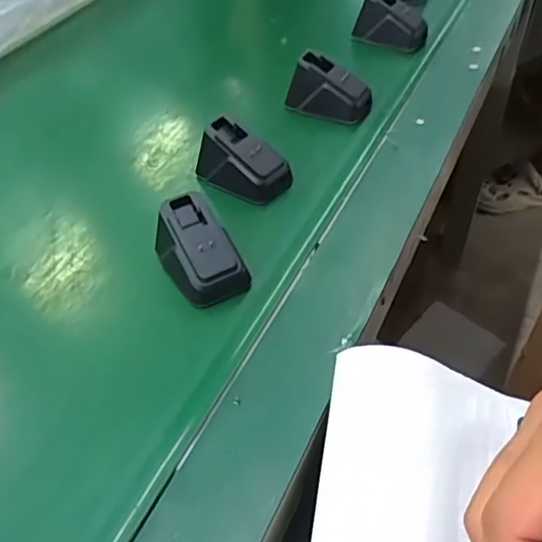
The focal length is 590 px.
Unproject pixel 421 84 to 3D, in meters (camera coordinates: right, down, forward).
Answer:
(0.129, -0.159, 0.510)

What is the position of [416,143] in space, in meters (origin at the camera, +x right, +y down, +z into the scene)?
(0.117, -0.102, 0.476)

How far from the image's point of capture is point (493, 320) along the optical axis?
1.227m

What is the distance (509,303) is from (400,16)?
34.07 inches

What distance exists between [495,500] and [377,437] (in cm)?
9.7

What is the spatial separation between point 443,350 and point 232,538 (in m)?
1.033

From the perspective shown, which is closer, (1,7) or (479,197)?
(1,7)

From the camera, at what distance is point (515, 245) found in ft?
4.672

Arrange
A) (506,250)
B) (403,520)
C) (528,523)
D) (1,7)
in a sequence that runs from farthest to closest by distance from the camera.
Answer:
(506,250) → (1,7) → (403,520) → (528,523)

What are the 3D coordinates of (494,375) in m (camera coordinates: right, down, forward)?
(0.461, 0.217, 1.199)

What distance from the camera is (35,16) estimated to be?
0.652 meters

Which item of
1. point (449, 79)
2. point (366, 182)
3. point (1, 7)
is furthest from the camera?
point (1, 7)

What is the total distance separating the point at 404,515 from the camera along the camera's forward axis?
251 millimetres

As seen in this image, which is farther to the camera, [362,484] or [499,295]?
[499,295]

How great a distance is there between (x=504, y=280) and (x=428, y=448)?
1178 millimetres

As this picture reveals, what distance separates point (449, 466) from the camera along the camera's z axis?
26.6 centimetres

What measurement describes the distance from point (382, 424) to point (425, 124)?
0.296 meters

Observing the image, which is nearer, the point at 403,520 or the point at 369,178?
the point at 403,520

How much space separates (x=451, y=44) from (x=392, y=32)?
57 mm

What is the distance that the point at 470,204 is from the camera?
1.452 metres

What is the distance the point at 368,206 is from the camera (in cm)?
41.7

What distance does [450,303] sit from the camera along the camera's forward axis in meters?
1.245

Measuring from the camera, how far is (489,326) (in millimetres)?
1217
